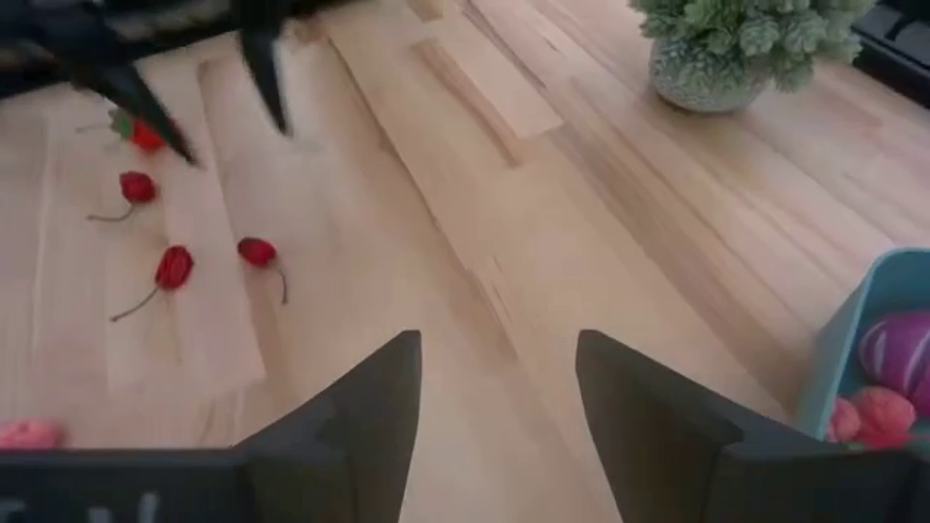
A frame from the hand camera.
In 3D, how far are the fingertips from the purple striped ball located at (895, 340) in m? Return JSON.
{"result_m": 0.236}

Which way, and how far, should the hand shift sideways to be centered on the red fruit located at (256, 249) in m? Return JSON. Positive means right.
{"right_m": -0.150}

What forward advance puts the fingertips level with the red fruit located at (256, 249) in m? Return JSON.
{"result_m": 0.207}

